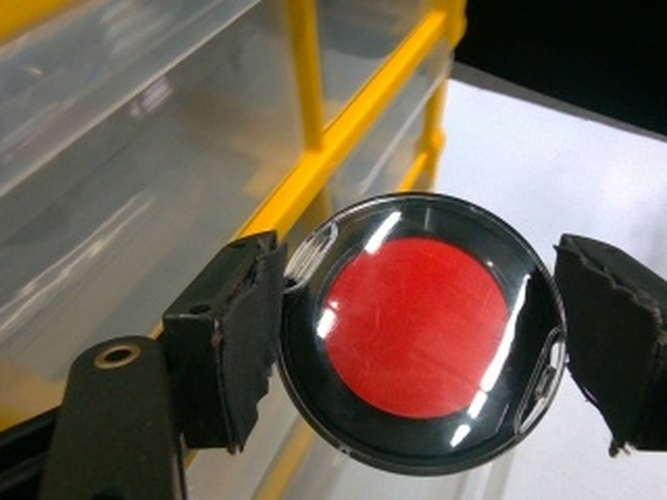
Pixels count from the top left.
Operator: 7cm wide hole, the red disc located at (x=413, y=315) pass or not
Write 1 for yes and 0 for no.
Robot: 1
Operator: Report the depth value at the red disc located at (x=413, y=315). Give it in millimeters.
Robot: About 88mm
